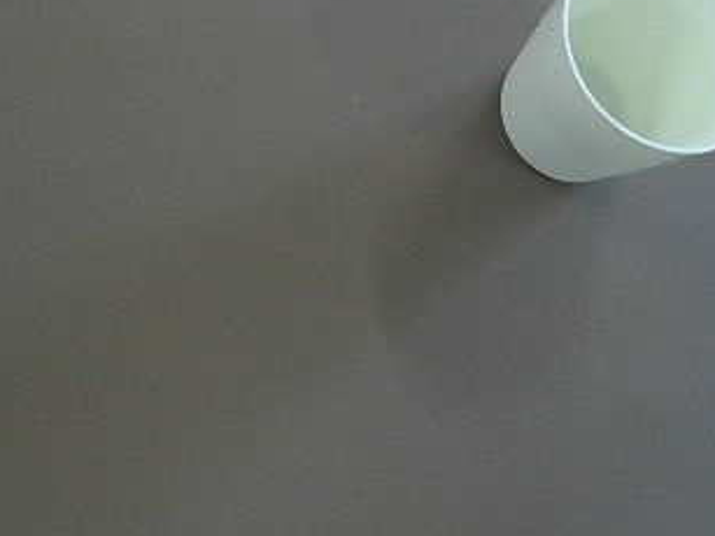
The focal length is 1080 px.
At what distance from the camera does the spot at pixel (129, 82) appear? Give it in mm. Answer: Around 377 mm
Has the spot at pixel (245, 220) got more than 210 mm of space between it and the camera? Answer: Yes
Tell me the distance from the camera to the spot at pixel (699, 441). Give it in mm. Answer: Around 406 mm
